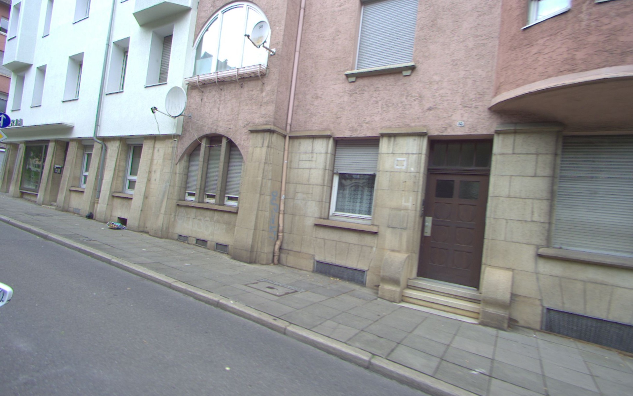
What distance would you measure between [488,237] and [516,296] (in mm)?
1041

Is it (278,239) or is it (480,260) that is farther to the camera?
(278,239)

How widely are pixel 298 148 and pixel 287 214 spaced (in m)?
1.59

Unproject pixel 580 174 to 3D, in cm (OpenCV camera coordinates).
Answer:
(439, -53, 545)

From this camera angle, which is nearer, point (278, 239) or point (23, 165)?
point (278, 239)

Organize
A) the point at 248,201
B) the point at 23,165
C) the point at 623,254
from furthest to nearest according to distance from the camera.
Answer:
the point at 23,165
the point at 248,201
the point at 623,254

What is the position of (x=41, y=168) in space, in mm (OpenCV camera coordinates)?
(-12354, -1643, 14509)

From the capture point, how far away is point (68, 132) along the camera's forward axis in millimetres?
13077

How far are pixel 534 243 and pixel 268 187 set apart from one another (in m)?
5.46

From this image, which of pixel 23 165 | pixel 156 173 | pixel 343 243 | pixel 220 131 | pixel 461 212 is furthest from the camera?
pixel 23 165

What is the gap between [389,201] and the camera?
22.3 feet

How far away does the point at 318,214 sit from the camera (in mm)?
7681

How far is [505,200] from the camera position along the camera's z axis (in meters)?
5.72

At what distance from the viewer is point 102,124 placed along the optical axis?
11721 millimetres

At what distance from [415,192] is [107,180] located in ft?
34.3

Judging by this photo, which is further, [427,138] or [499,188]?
[427,138]

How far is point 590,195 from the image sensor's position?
536cm

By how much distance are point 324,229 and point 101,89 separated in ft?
33.2

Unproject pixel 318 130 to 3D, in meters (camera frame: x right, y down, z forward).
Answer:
(0.02, -1.79, 7.89)

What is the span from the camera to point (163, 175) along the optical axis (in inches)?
384

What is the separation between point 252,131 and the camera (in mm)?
8113

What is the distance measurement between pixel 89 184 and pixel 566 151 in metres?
14.2

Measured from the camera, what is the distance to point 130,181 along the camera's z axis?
11.5 metres
